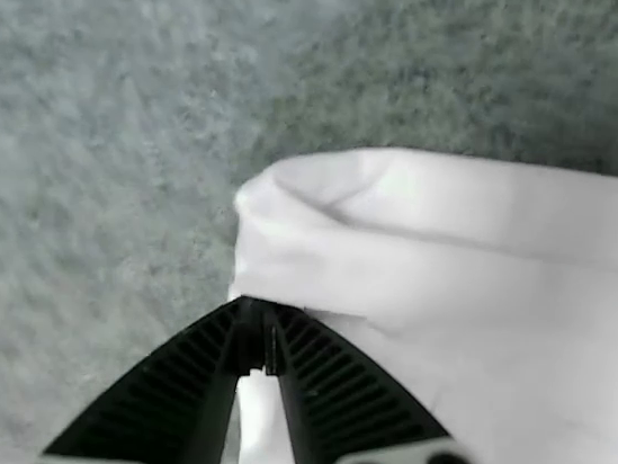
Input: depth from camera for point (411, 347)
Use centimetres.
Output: 13.3 centimeters
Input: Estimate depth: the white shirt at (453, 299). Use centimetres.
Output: 12.8 centimeters
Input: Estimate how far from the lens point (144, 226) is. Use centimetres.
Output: 12.2 centimeters
